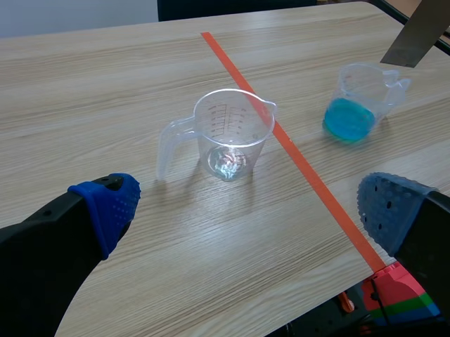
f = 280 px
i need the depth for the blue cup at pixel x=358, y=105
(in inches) ~15.2 in
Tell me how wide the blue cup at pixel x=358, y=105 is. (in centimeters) ~7.9 cm
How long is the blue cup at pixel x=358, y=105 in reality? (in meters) ~0.113 m
